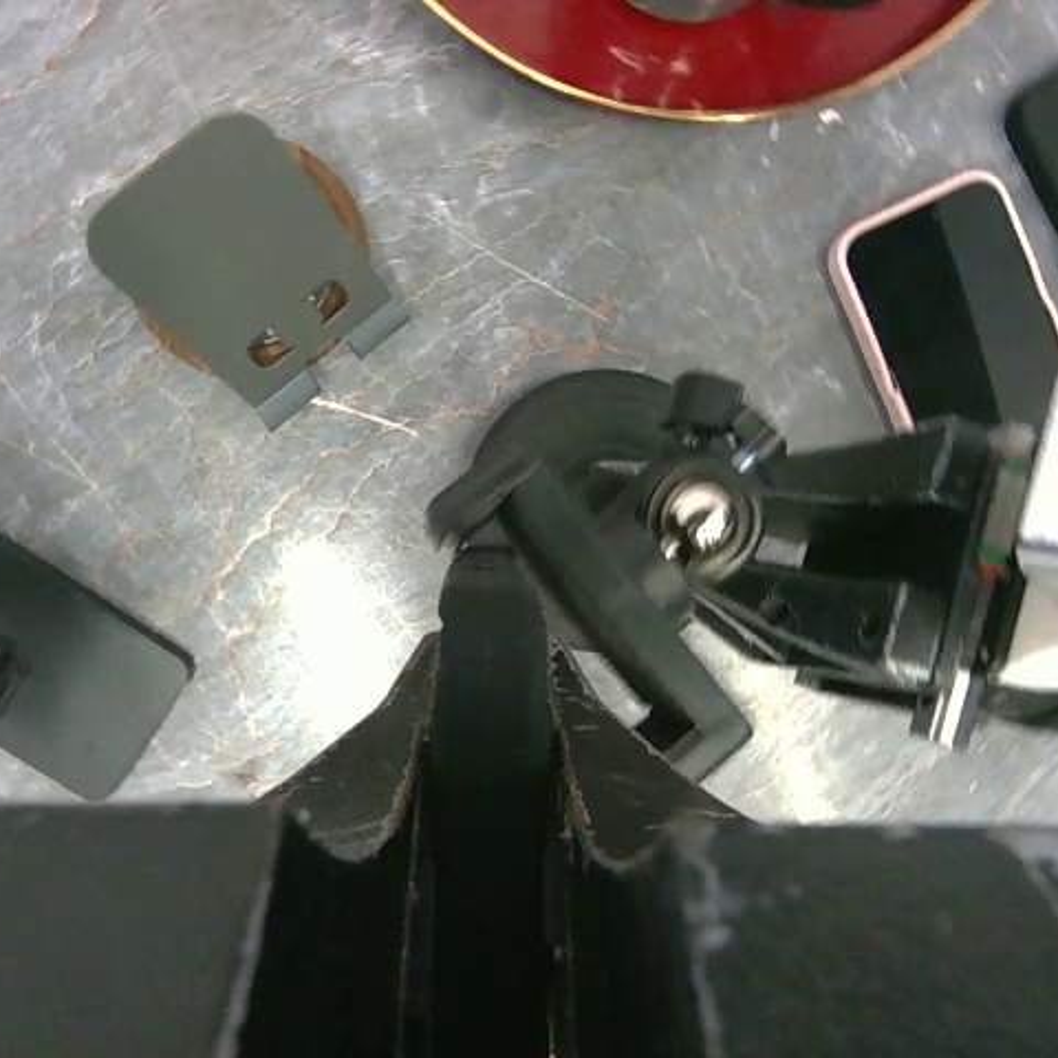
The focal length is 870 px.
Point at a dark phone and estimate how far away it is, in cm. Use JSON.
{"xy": [951, 314], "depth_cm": 34.4}
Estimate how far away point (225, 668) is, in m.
0.349
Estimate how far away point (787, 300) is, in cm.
35.0
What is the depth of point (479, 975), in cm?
8.3
